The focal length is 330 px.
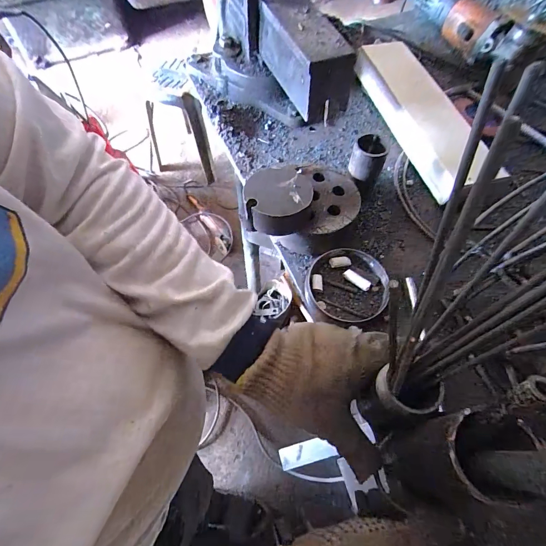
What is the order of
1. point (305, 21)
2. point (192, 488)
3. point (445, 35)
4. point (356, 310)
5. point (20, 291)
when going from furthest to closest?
point (445, 35) → point (192, 488) → point (305, 21) → point (356, 310) → point (20, 291)

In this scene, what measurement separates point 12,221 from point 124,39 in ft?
8.530

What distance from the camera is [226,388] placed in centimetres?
117.7

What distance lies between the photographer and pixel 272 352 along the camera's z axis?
0.895 ft

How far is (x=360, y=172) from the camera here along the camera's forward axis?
40.5cm

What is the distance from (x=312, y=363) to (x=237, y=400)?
38.58 inches

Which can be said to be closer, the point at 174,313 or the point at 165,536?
the point at 174,313

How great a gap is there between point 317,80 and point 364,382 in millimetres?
362

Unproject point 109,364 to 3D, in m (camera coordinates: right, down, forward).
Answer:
(-0.113, 0.063, 0.231)

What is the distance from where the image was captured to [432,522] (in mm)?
240

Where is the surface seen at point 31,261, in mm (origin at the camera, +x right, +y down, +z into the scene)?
(-138, -7, 190)

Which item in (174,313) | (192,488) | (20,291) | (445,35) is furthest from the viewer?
(445,35)

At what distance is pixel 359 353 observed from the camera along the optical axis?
275 millimetres

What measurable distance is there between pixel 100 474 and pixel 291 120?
0.492 meters

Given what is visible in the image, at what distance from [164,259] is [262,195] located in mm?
141

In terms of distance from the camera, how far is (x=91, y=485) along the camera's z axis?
19.6 centimetres

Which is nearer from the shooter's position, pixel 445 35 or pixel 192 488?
pixel 192 488

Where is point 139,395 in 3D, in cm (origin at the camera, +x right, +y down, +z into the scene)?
(-9.5, 8.8, 23.7)

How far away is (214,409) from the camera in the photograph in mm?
1147

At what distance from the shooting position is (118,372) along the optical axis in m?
0.233

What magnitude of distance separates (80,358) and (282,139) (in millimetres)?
408

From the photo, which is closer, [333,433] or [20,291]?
[20,291]

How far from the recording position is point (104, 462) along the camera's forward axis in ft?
0.671
